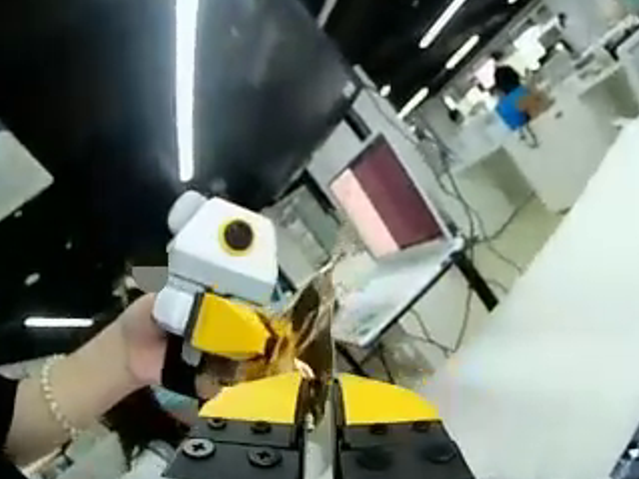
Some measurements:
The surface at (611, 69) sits 73.9 inches from the camera.
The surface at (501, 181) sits 134.9 inches from the camera.
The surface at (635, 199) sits 23.4 inches from the camera.
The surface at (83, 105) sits 102.0 inches from the camera.
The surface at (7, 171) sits 84.4 inches from the camera.
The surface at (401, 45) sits 186.1 inches from the camera.
